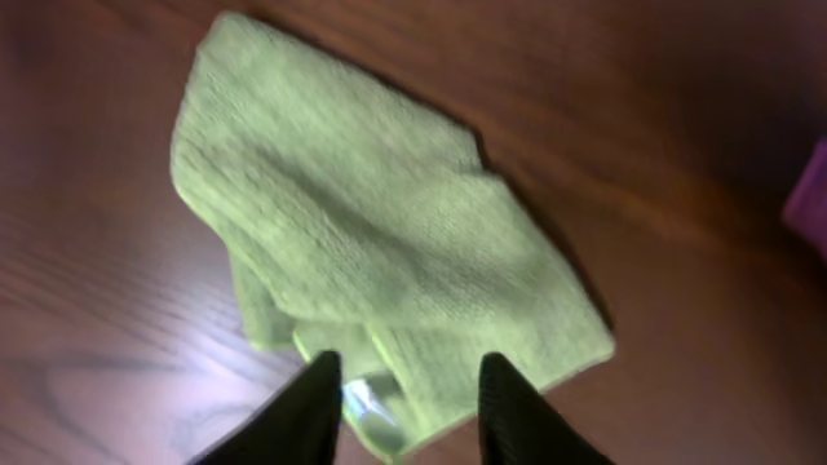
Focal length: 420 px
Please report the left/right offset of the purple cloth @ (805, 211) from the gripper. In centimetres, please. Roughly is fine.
21 cm right

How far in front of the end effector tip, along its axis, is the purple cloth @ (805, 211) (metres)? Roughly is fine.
~0.13 m

